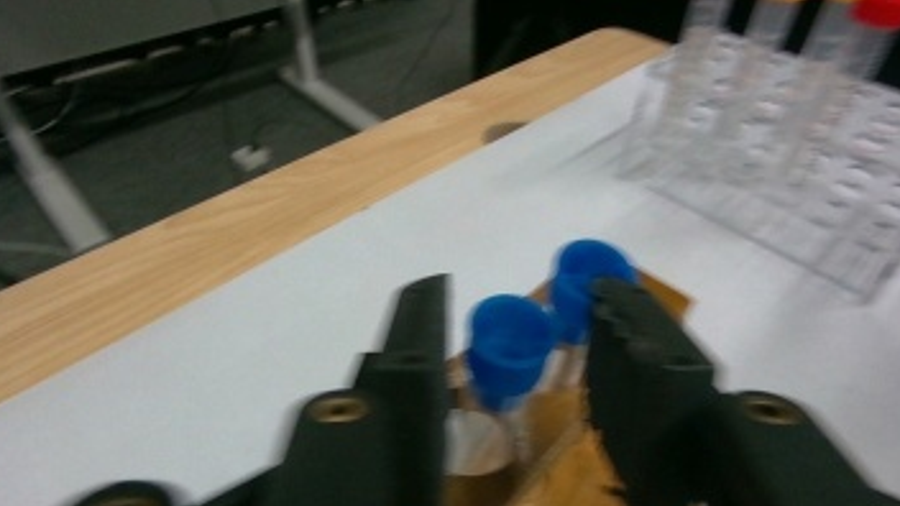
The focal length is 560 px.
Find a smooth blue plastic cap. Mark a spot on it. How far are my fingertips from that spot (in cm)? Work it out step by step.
Where the fingertips would meet: at (515, 341), depth ≈ 11.4 cm
Smooth blue plastic cap: at (510, 343), depth ≈ 8.6 cm
Ahead = object depth - fingertip depth = 8.6 - 11.4 = -2.8 cm
Right of the fingertips ≈ -0.3 cm
Down from the fingertips ≈ -0.1 cm
Distance = √(ahead² + right² + down²) = √((-2.8)² + (-0.3)² + (-0.1)²) = 2.8 cm
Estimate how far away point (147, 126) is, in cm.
154.4
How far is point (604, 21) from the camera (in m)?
1.290
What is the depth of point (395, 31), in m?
2.066
